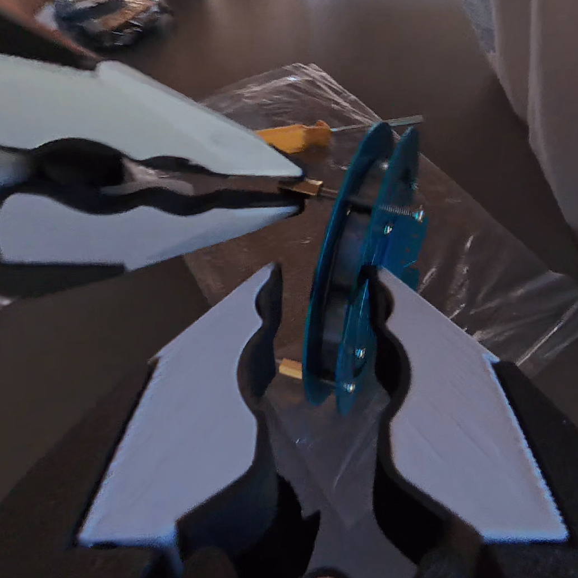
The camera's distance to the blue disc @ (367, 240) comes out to 14 centimeters.
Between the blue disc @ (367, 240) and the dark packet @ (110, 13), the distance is 41 centimeters.
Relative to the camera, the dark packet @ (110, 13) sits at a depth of 43 centimeters.
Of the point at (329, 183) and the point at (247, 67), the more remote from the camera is the point at (247, 67).
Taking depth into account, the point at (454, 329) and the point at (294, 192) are 8 centimeters apart.
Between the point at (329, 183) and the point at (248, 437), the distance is 26 centimeters.
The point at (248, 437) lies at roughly 8 centimeters from the camera.
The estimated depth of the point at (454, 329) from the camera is 10 centimeters.
